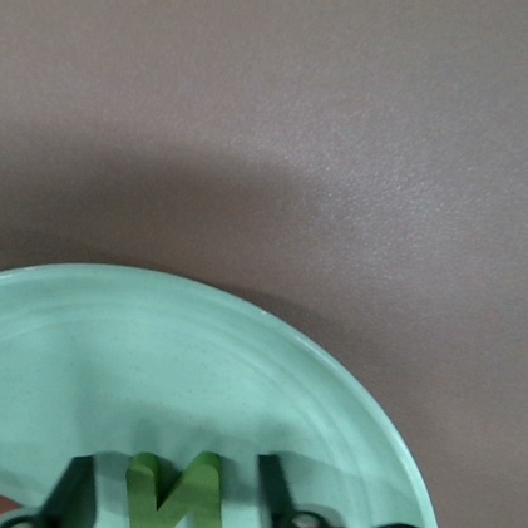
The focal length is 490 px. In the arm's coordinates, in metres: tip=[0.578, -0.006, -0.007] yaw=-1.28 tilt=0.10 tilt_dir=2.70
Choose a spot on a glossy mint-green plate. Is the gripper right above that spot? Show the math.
Glossy mint-green plate: at (21, 370)
Going straight down, the gripper lands at: (175, 479)
Gap right in the picture ≈ -0.047 m
Gap up in the picture ≈ 0.040 m
Picture right, in the arm's axes = (cos(yaw), sin(yaw)) = (cos(-1.28), sin(-1.28)) = (0.287, -0.958)
Picture up, in the arm's axes = (-sin(yaw), cos(yaw)) = (0.958, 0.287)
Move = gap right × picture right + gap up × picture up = -0.047 × (0.287, -0.958) + 0.040 × (0.958, 0.287) = (0.025, 0.057) m
Goal = tip + move = (0.578, -0.006) + (0.025, 0.057) = (0.603, 0.051) m
Distance to move = √(0.025² + 0.057²) = 0.062 m
Lined up (within 0.02 m)? 0.062 ≥ 0.02, so no
